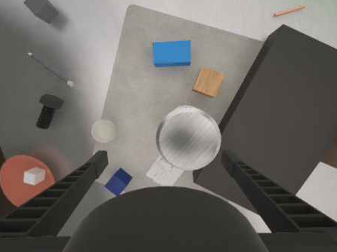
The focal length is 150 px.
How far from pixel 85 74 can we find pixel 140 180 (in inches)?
8.83

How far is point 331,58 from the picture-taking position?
0.202m

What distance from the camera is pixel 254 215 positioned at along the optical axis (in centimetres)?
28.6

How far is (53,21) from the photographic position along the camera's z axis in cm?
26.5

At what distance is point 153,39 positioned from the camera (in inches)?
10.01

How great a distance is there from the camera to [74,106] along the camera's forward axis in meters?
0.286

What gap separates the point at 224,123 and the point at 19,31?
399mm

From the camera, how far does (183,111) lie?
14.8 cm

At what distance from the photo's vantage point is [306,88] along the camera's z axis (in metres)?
0.210

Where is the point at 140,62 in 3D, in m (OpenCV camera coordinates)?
(-0.048, -0.111, 0.262)

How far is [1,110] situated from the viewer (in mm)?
301

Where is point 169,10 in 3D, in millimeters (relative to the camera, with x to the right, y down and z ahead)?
(2, -189, 245)

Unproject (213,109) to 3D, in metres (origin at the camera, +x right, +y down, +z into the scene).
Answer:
(0.078, -0.028, 0.263)

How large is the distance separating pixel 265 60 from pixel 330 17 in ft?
0.426

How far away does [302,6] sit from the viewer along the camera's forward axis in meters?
0.224

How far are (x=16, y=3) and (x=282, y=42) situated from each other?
440 millimetres
